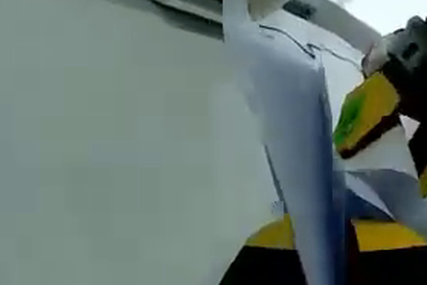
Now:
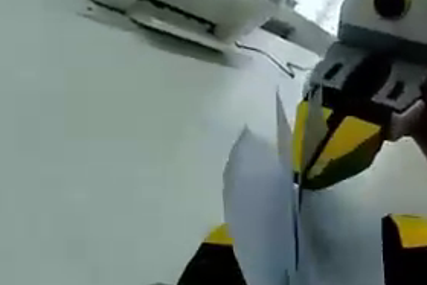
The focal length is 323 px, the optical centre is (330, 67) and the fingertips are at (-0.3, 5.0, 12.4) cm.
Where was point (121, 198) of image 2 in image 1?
[142, 182]
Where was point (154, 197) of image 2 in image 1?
[176, 179]
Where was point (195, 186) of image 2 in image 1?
[218, 167]
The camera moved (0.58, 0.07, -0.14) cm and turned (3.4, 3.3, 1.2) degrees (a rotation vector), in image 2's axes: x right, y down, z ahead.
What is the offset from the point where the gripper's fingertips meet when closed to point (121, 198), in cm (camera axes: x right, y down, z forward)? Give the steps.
Same point in image 1: (142, 182)
Lens distortion: too large to triangulate
Estimated depth ≈ 15.4 cm
Right of the camera ≈ -12.8 cm
Down from the camera ≈ 8.0 cm
From the fingertips = (right, down, depth) − fingertips = (-12.8, 8.0, 15.4) − (-0.3, 5.0, 12.4) = (-12.5, 3.0, 3.0) cm
Would the fingertips close on that exact spot? no
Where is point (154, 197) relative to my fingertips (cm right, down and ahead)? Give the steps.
Same point in image 1: (176, 179)
Lens distortion: too large to triangulate
Estimated depth ≈ 17.8 cm
Right of the camera ≈ -11.6 cm
Down from the camera ≈ 8.6 cm
From the fingertips = (right, down, depth) − fingertips = (-11.6, 8.6, 17.8) − (-0.3, 5.0, 12.4) = (-11.3, 3.6, 5.4) cm
Would the fingertips close on that exact spot? no
